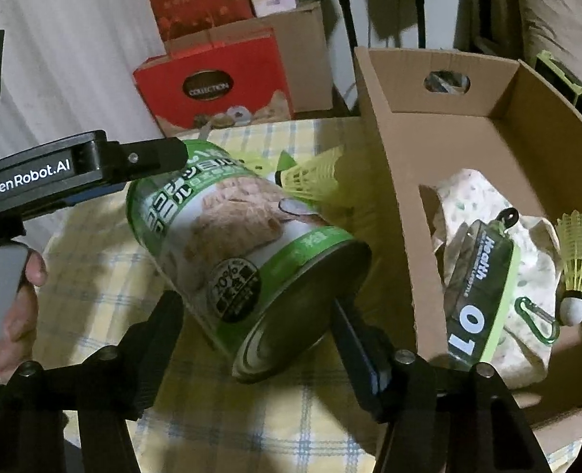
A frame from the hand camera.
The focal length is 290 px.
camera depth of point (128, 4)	0.421 metres.
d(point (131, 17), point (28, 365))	0.719 metres.
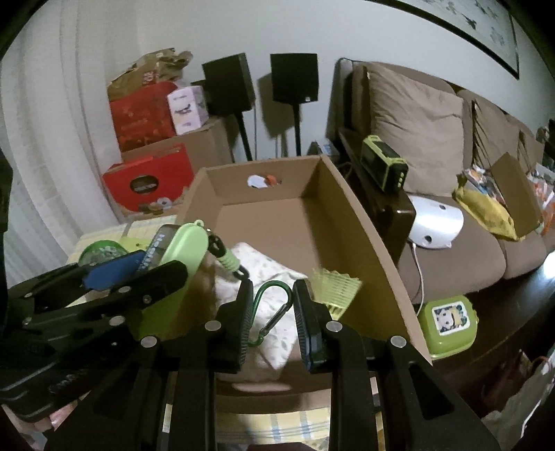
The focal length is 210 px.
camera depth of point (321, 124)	0.966 metres.
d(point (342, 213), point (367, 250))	0.088 metres.
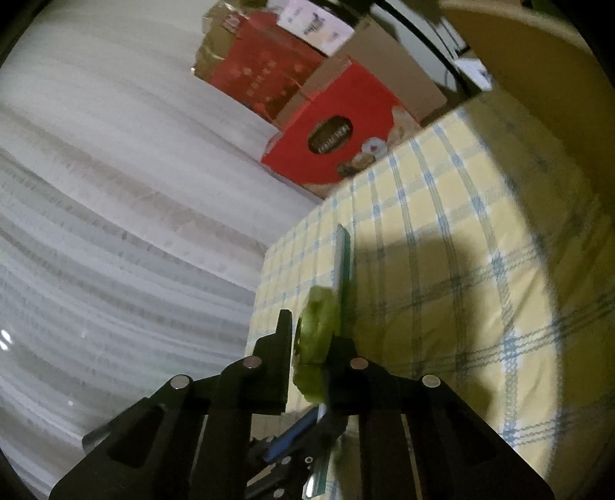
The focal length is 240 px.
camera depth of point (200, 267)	0.361 metres.
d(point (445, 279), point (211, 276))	0.365 metres.
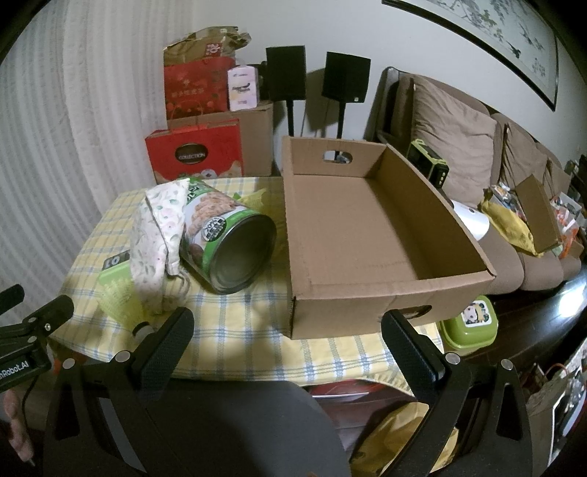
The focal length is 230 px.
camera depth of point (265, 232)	0.262 metres.
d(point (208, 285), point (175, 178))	0.588 metres.
